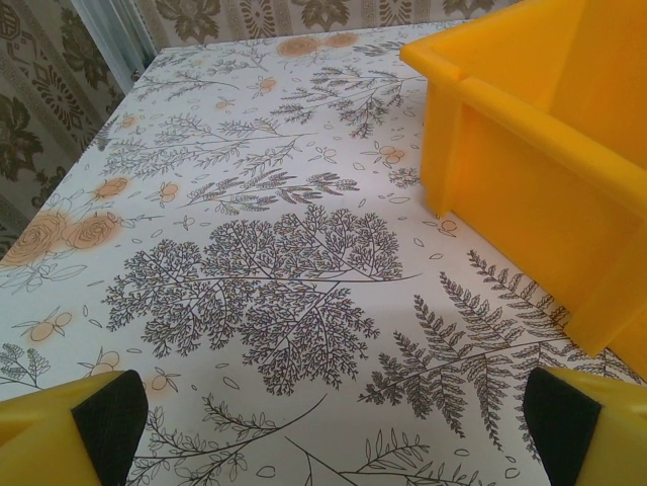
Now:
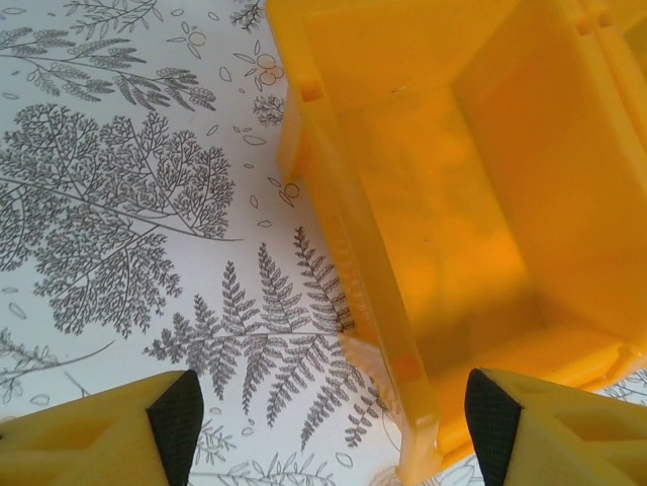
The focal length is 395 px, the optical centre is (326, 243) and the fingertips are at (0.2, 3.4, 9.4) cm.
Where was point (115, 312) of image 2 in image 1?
[321, 365]
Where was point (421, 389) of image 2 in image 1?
out of view
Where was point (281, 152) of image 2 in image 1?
[429, 191]
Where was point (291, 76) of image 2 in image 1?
[437, 74]
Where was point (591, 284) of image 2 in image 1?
out of view
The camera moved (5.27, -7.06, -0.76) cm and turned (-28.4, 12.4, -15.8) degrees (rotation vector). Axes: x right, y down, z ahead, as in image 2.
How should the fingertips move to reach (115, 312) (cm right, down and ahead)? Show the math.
Same point in image 1: (321, 365)
Lens distortion: small
With the camera's turn undone = (321, 365) rotated by (28.4, -12.4, 15.8) degrees = (228, 149)
Shift in y = 149 − 312 = -163 px
Pixels from centre = 149 − 243 = -94 px
Depth = (focal length × move down − pixels from centre × move ahead) ÷ shift = (395 × (-7.06) − (-94) × (-0.76)) ÷ (-163) = (-2788.7 − 71.44) ÷ (-163) = -2860.14 ÷ (-163) = 17.5 cm
Right of the camera ≈ -9.5 cm
Down from the camera ≈ 3.1 cm
From the fingertips = (right, down, depth) − fingertips = (-9.5, 3.1, 17.5) − (0.2, 3.4, 9.4) = (-9.7, -0.3, 8.1) cm
Is that point where the fingertips would close? no
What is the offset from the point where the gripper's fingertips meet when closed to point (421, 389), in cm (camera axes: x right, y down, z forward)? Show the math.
Same point in image 1: out of view, so can't triangulate
Depth ≈ 11.5 cm
Right of the camera = (x − centre x) × depth ÷ focal length = (421 − 326) × 11.5 ÷ 395 = 2.8 cm
Down from the camera = (y − centre y) × depth ÷ focal length = (389 − 243) × 11.5 ÷ 395 = 4.3 cm
From the fingertips = (right, down, depth) − fingertips = (2.8, 4.3, 11.5) − (0.2, 3.4, 9.4) = (2.6, 0.9, 2.1) cm
Is that point where the fingertips would close? no
